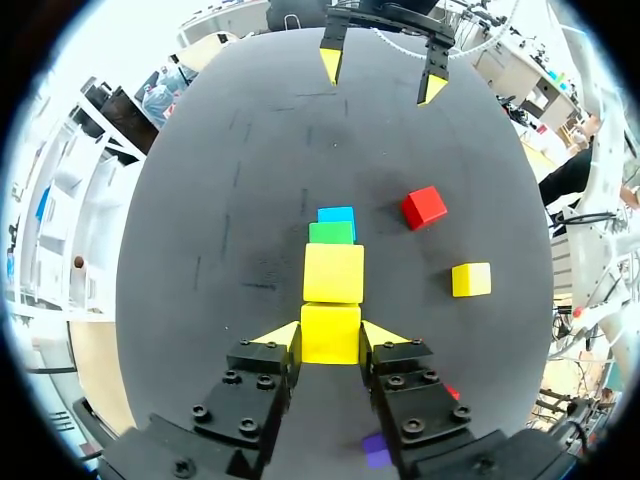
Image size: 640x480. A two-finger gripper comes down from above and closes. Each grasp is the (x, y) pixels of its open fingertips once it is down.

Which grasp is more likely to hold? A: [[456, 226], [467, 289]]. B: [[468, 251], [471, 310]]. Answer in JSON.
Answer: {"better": "B", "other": "finger_hits_object"}

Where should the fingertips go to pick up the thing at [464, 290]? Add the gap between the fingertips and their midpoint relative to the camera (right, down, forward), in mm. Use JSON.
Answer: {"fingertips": [[443, 262], [484, 299]], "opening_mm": 68, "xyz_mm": [140, 39, 182]}

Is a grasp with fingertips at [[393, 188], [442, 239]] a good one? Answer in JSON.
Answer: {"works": true}

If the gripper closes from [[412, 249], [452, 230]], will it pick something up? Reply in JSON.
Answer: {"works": false, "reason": "misses"}

